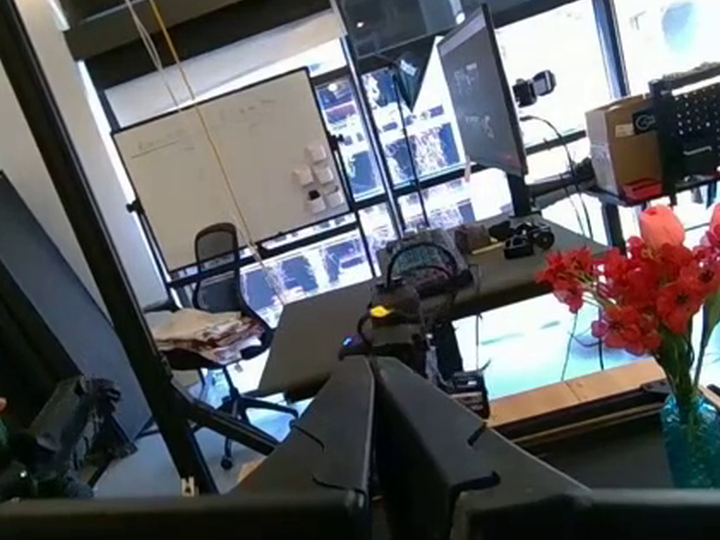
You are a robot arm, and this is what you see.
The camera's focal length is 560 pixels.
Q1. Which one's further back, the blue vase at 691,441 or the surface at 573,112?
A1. the surface at 573,112

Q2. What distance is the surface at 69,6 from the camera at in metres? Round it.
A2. roughly 3.4 m

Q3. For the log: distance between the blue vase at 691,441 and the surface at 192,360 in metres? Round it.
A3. roughly 2.4 m

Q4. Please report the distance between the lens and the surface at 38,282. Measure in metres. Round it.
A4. roughly 3.0 m

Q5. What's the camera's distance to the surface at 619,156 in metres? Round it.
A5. roughly 2.3 m

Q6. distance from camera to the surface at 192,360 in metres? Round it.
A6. roughly 2.7 m

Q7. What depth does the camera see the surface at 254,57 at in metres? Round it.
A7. roughly 3.5 m

